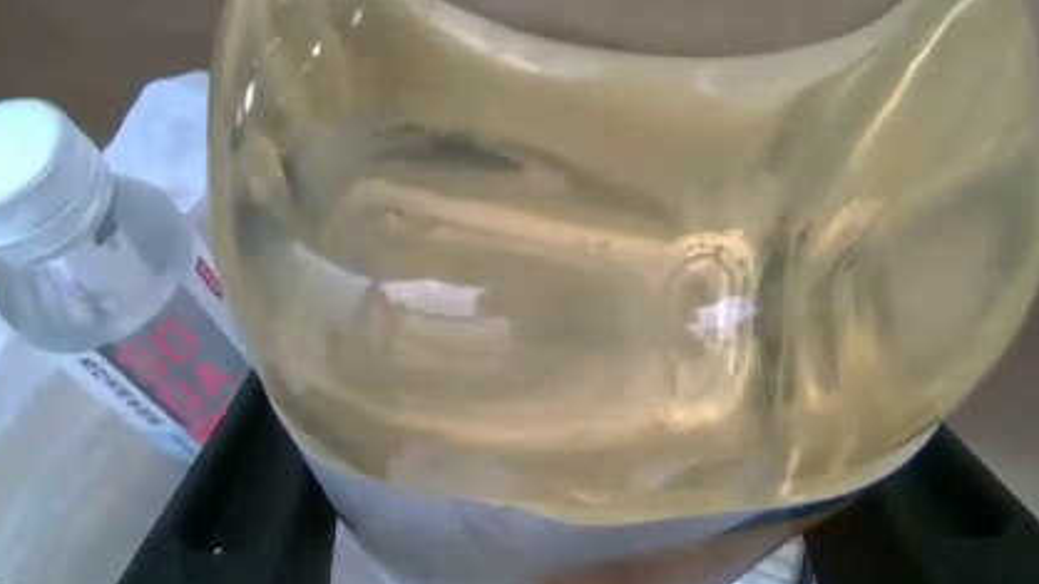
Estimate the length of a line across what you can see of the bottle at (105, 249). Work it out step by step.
True size ~ 5.2 cm
Edges: (31, 342), (154, 189)
Apparent size = sqrt((154 - 31)**2 + (342 - 189)**2) = 196 px
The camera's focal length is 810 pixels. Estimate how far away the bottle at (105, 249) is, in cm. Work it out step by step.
Distance from the camera = focal length * true size / apparent size = 810 * 5.2 / 196 = 21.5 cm
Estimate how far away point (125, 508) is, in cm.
35.5
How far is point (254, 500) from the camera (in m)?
0.086
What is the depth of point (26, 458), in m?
0.327
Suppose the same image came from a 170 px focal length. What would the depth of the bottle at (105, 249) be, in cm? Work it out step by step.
Distance from the camera = focal length * true size / apparent size = 170 * 5.2 / 196 = 4.5 cm
